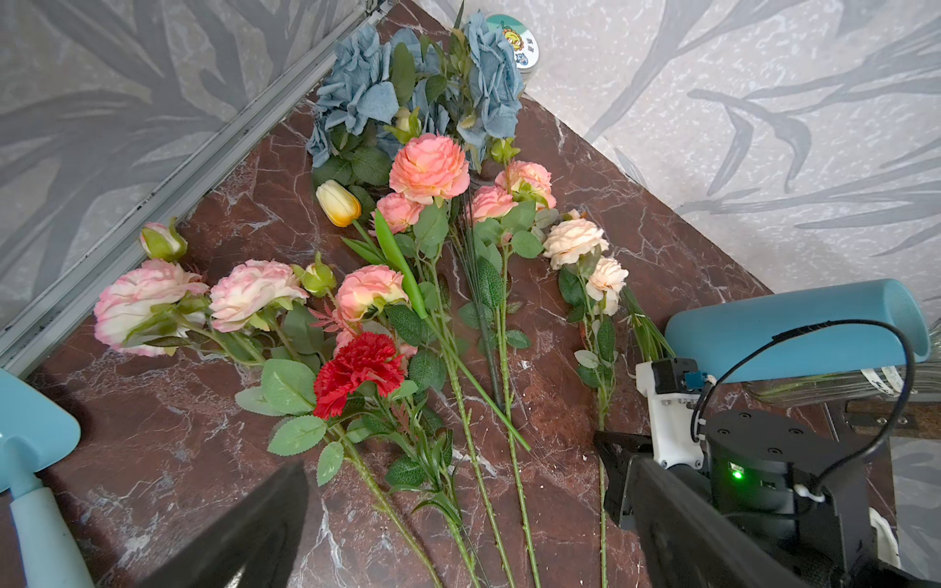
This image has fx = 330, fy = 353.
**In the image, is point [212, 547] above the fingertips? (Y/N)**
N

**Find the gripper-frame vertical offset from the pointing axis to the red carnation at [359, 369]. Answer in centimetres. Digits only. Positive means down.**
6.6

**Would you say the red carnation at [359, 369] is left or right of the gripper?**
left

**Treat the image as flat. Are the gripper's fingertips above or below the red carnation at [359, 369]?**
below

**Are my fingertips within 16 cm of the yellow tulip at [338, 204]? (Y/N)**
N

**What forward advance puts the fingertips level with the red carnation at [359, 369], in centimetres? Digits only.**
12.7

